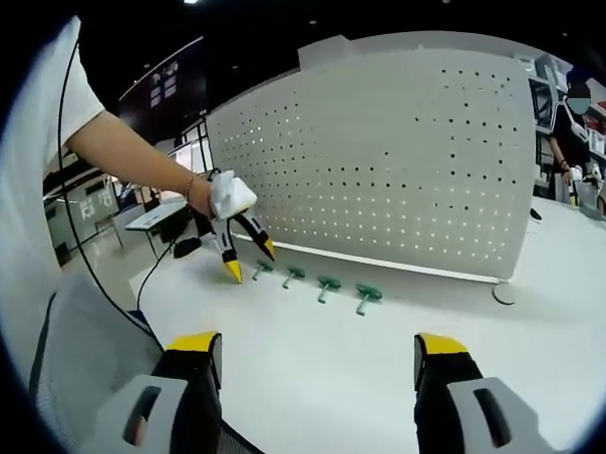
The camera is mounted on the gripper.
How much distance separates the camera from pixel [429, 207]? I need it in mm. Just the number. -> 286
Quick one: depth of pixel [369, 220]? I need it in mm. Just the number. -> 359
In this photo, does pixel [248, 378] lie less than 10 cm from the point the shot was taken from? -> No.
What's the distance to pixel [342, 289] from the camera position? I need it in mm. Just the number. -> 336
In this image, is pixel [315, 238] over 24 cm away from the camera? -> Yes.
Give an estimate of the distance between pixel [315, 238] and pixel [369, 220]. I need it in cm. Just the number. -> 13.1
